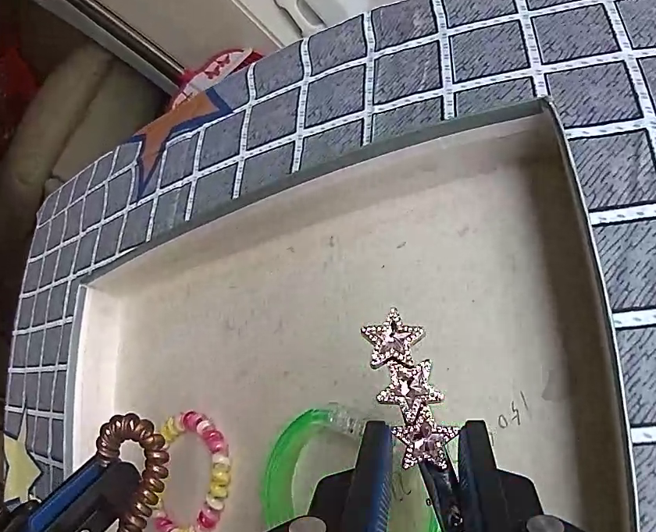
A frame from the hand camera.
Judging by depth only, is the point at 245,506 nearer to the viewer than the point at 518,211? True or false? False.
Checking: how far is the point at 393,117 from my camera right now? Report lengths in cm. 22.5 centimetres.
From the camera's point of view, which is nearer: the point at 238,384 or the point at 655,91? The point at 655,91.
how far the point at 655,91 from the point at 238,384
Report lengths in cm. 22.5 centimetres.
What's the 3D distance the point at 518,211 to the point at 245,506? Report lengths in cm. 17.1 centimetres.
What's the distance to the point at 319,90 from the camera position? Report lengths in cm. 26.1 centimetres.
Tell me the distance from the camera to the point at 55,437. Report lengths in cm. 33.0 centimetres.
